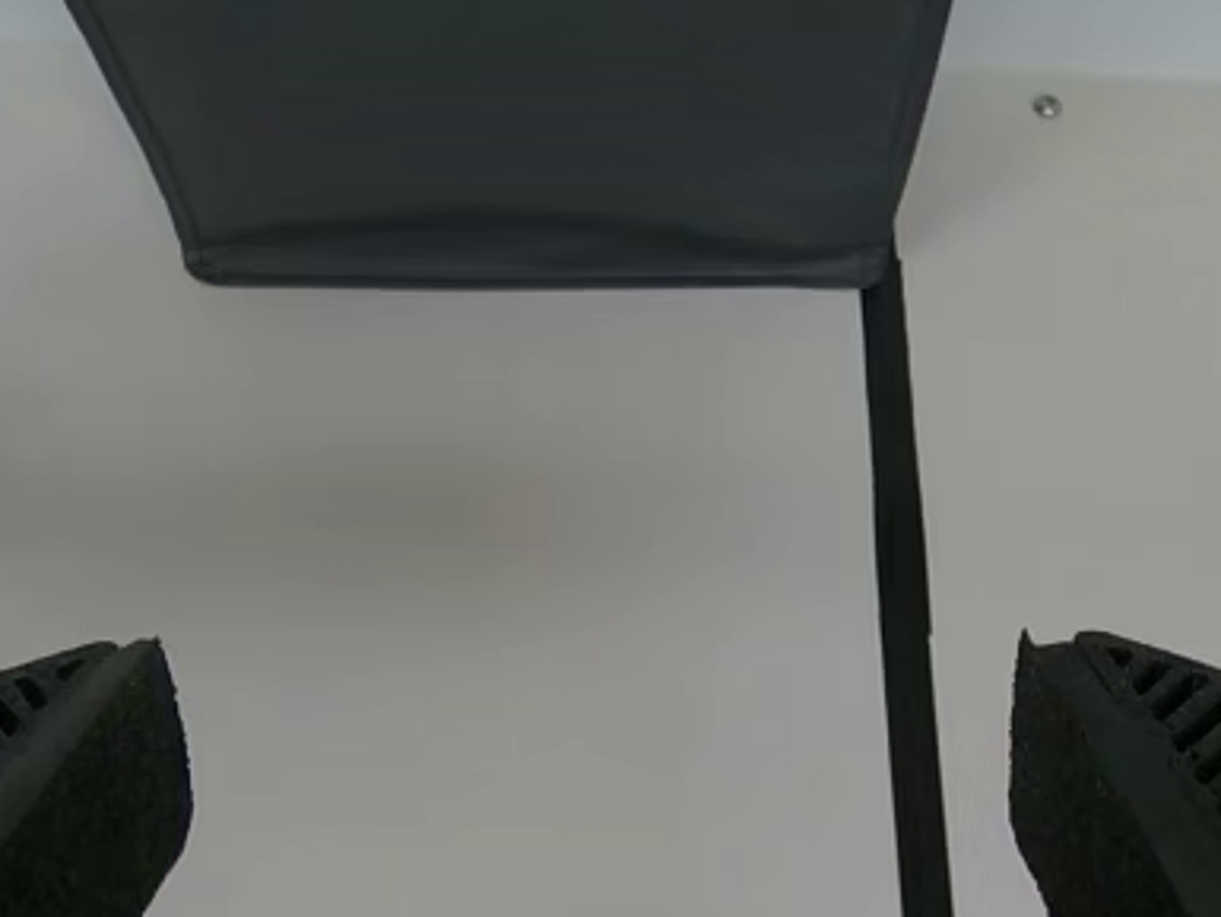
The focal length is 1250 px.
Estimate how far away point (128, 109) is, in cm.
44.9
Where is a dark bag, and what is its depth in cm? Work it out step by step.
Position in the image: (407, 55)
Edge pixels: (99, 58), (933, 58)
Span in pixels = 933 − 99 = 834 px
Physical span ≈ 28.9 cm
Distance = focal length × physical span / span in pixels = 1250 × 28.9 / 834 = 43.3 cm
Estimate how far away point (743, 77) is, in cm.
43.1
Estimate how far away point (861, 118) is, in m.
0.454
